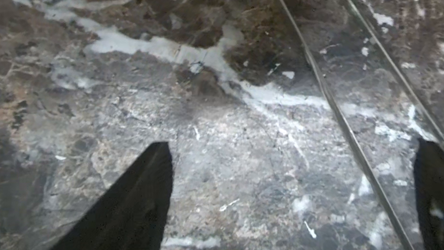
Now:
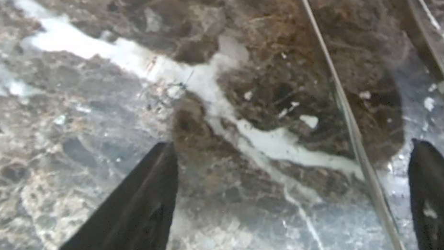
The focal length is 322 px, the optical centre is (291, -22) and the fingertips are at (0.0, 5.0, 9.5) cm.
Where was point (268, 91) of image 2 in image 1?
[259, 58]
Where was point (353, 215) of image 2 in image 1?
[325, 135]
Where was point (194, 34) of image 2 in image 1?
[205, 27]
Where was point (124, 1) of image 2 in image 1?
[155, 10]
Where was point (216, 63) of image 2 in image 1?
[221, 44]
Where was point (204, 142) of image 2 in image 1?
[219, 100]
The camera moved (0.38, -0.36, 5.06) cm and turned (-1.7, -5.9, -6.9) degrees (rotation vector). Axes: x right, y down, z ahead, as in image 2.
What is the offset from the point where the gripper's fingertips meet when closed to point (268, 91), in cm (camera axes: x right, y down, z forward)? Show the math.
Same point in image 1: (259, 58)
Lens distortion: small
Corrected for the turn = (259, 58) rotated by (1.7, 5.9, 6.9) degrees = (284, 45)
Parallax in y = 45 - 91 = -46 px
Pixels from centre = 45 - (-22) = 67 px
Depth = (focal length · move down - pixels from centre · move ahead) / parallax = (322 · (-0.36) - 67 · 5.06) / (-46) = (-115.92 - 339.02) / (-46) = -454.94 / (-46) = 9.9 cm
Right of the camera ≈ -0.7 cm
Down from the camera ≈ 3.2 cm
Offset = (right, down, depth) - fingertips = (-0.7, 3.2, 9.9) - (0.0, 5.0, 9.5) = (-0.7, -1.8, 0.4) cm
Is that point where the fingertips would close? maybe
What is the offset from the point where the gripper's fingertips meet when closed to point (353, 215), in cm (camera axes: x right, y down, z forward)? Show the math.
Same point in image 1: (325, 135)
Lens distortion: small
Corrected for the turn = (325, 135) rotated by (1.7, 5.9, 6.9) degrees = (340, 130)
Parallax in y = 130 - 215 = -85 px
Pixels from centre = 130 - (-22) = 152 px
Depth = (focal length · move down - pixels from centre · move ahead) / parallax = (322 · (-0.36) - 152 · 5.06) / (-85) = (-115.92 - 769.12) / (-85) = -885.04 / (-85) = 10.4 cm
Right of the camera ≈ 2.0 cm
Down from the camera ≈ 7.2 cm
Offset = (right, down, depth) - fingertips = (2.0, 7.2, 10.4) - (0.0, 5.0, 9.5) = (2.0, 2.2, 0.9) cm
Is that point where the fingertips would close? no
